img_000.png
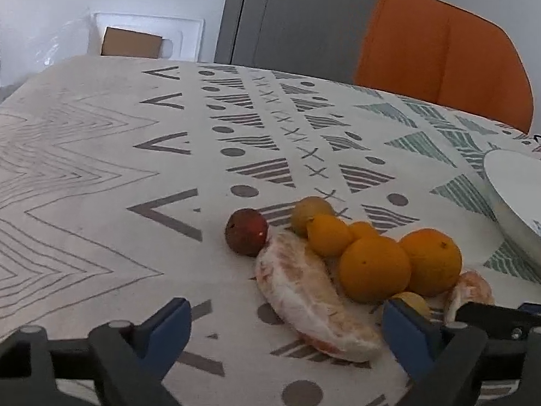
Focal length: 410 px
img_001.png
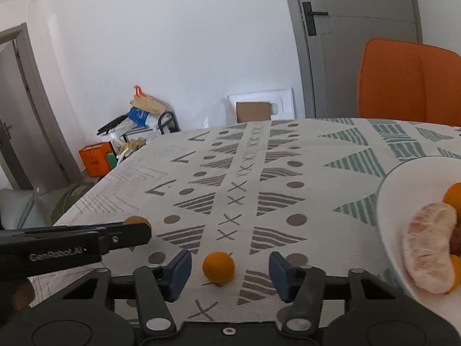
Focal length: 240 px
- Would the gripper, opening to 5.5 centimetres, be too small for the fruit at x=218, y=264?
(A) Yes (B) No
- (B) No
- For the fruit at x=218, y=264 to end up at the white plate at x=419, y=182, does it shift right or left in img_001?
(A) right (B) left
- (A) right
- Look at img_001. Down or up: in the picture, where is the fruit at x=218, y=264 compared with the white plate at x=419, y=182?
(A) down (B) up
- (A) down
